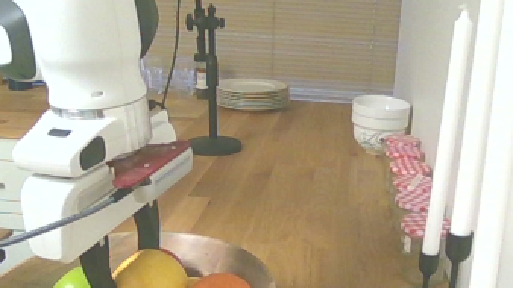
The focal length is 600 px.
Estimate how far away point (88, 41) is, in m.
0.492
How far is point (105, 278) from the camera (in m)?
0.583
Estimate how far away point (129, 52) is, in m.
0.519
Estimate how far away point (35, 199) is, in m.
0.498
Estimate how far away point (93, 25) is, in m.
0.489
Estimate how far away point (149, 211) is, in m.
0.636
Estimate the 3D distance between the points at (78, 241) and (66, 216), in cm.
3.3
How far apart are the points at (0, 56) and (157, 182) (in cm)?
19.0
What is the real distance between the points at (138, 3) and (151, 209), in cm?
21.5
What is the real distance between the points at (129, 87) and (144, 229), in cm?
17.6
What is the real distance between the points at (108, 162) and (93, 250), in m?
0.086
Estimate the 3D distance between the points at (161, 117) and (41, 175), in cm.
16.8
